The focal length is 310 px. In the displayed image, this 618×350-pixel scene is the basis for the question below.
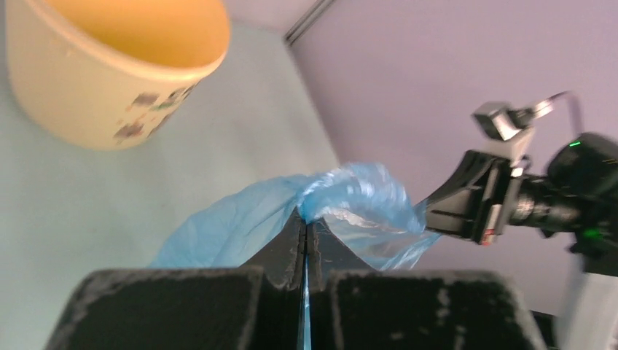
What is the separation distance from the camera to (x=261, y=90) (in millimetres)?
805

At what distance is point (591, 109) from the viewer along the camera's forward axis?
60.3 cm

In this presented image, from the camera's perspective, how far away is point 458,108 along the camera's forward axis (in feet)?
2.486

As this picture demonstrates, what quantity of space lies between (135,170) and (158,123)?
0.102 m

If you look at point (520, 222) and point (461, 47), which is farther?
point (461, 47)

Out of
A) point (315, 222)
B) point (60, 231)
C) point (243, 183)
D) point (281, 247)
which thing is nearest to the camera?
point (281, 247)

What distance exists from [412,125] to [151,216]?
2.152 ft

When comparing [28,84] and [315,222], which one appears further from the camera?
[28,84]

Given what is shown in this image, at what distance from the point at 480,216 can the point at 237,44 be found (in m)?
0.717

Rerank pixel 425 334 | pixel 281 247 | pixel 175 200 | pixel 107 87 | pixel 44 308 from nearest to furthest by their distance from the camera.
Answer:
pixel 425 334 → pixel 281 247 → pixel 107 87 → pixel 44 308 → pixel 175 200

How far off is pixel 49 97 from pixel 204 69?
7.60 inches

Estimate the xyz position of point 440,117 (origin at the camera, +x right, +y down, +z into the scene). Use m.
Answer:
(0.328, -0.148, 0.788)

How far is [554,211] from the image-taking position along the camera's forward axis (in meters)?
0.347

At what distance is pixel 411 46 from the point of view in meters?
0.800

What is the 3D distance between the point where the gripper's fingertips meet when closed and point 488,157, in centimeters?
28.4

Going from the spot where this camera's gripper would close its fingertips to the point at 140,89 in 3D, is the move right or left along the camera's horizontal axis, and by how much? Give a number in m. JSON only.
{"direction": "left", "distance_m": 0.195}

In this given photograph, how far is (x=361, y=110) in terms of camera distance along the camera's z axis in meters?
0.925

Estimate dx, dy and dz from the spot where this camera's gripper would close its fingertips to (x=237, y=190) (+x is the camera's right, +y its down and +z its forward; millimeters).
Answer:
(-147, 12, 492)

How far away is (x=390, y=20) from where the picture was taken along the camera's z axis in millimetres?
822

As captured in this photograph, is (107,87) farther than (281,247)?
Yes

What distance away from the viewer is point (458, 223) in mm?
361

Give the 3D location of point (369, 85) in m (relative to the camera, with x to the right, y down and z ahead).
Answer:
(0.168, -0.260, 0.895)

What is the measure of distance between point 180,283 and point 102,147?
1.783 ft

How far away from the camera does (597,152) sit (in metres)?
0.314

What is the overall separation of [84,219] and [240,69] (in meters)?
0.497

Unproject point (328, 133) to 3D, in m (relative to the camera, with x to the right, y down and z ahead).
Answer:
(0.057, -0.140, 1.015)

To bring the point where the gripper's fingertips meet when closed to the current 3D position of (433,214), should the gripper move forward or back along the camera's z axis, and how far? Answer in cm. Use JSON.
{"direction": "forward", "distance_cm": 21.3}
